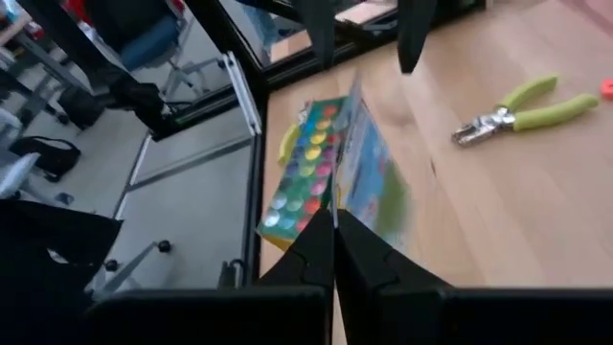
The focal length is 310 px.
Query: So how far is the surface at (455, 233) from the surface at (65, 85) in metres?
Result: ~4.06 meters.
Query: So how far is the surface at (89, 17) from the surface at (215, 217) in metres?
Result: ~1.78 meters.
Query: So how far is the surface at (510, 108) from the surface at (148, 178) in metres?
Result: ~2.33 meters.
Query: How big is the depth gap between the surface at (65, 85) and the surface at (107, 275) in metres?
Result: ~1.55 meters.
